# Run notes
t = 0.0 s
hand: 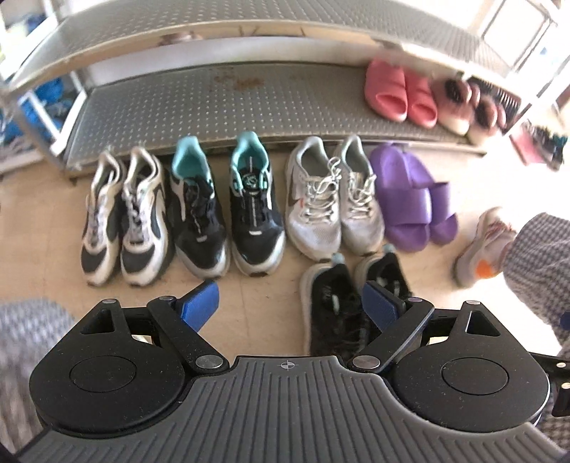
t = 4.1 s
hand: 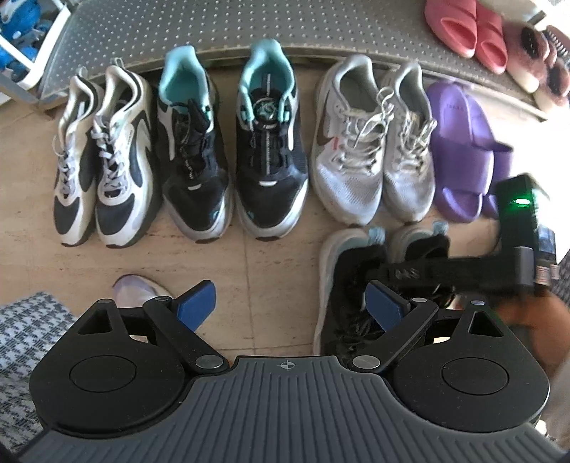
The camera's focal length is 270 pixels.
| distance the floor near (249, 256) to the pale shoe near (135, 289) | 6.6 in |
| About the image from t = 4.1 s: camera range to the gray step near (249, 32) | 12.9 in |
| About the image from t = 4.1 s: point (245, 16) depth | 12.9 in |
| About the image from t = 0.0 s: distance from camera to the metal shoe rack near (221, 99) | 21.9 in |
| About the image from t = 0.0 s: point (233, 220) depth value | 17.5 in |
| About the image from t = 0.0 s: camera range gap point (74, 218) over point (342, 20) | 4.8 in |
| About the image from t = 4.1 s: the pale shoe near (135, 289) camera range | 12.3 in |
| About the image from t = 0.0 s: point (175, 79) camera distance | 22.5 in |
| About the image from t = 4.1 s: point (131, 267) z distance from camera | 13.4 in |
